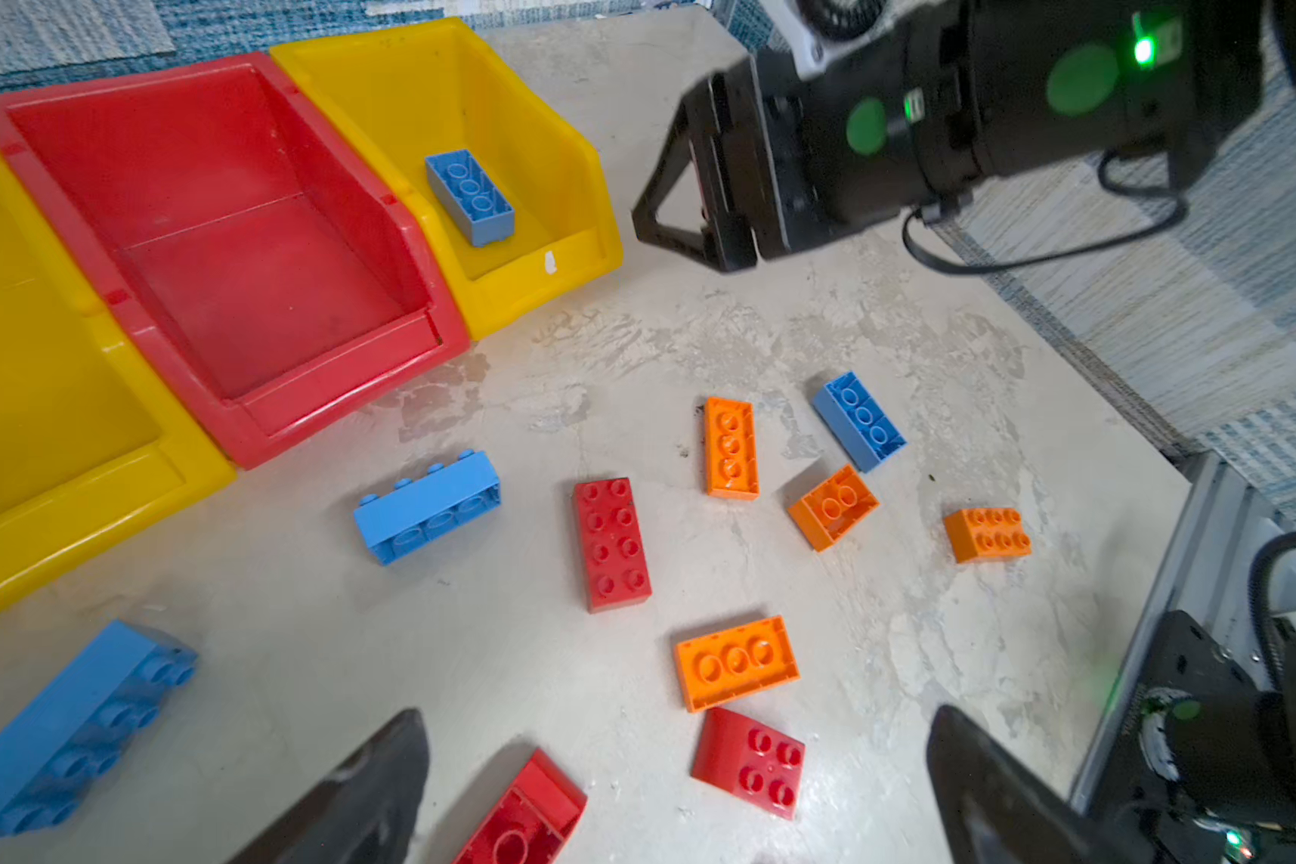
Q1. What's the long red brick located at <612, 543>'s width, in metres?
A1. 0.033 metres

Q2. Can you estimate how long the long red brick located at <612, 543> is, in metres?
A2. 0.065 metres

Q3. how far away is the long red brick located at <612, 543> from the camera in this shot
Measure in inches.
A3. 10.7 inches

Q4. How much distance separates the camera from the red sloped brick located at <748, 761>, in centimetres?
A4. 24.3 centimetres

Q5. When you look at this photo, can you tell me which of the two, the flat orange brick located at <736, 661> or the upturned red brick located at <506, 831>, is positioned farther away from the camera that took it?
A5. the flat orange brick

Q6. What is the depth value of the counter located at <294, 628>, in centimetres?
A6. 23.2 centimetres

